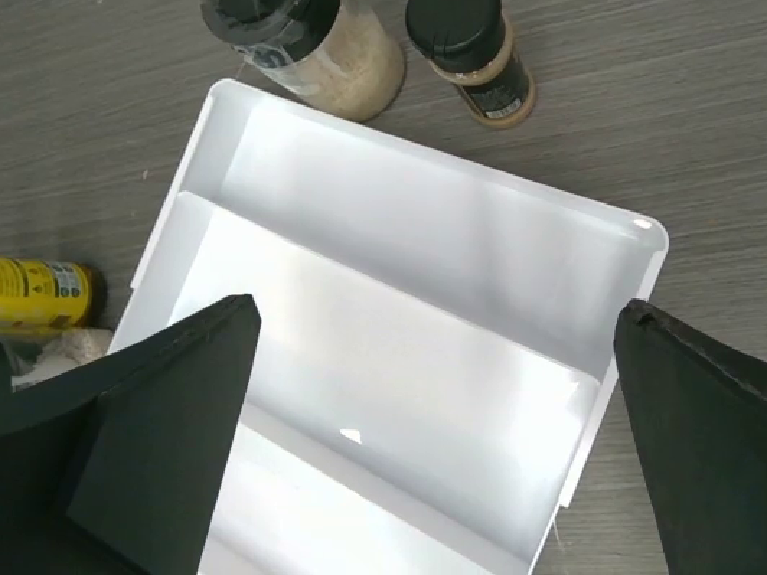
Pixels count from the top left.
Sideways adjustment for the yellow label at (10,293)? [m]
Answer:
Left by 0.243 m.
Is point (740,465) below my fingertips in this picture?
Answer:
Yes.
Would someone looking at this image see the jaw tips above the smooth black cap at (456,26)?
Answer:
No.
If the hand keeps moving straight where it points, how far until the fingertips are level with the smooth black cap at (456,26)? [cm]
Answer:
14.6 cm.
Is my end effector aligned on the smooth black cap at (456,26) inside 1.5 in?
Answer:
Yes.
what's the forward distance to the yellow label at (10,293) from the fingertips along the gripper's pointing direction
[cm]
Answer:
12.0 cm.
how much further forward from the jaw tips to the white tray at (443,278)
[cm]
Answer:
12.2 cm.
